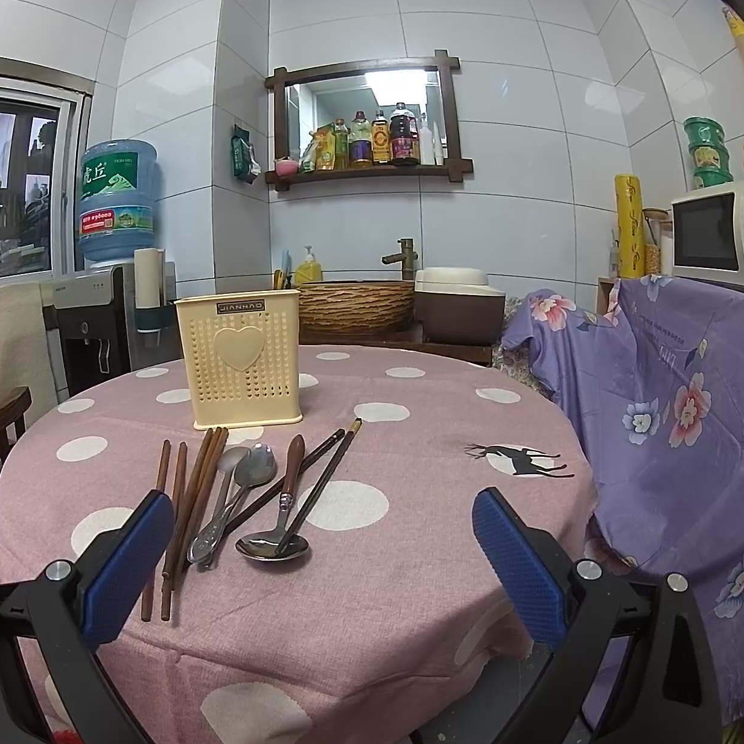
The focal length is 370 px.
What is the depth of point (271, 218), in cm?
136.3
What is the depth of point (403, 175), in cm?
116.3
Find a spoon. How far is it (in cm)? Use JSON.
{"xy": [255, 469], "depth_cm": 31.8}
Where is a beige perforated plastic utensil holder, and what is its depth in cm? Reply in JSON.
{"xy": [238, 341], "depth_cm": 40.4}
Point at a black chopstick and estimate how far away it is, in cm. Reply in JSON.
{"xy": [352, 430], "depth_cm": 40.5}
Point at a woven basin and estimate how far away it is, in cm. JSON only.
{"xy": [369, 305], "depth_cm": 94.8}
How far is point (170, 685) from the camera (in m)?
0.141
